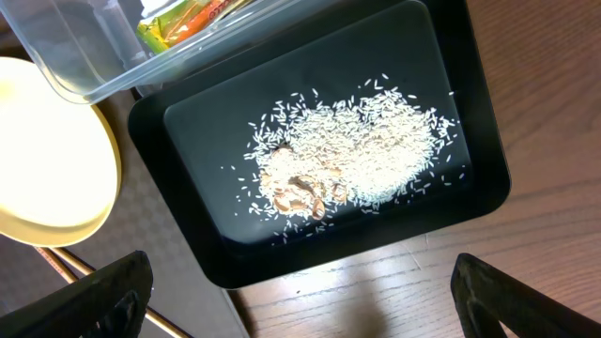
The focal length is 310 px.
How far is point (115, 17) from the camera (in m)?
0.260
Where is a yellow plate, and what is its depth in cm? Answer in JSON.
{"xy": [59, 150], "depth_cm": 30.2}
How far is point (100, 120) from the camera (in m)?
0.271
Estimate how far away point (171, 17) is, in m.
0.233
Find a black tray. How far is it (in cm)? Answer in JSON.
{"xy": [406, 38], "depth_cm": 24.4}
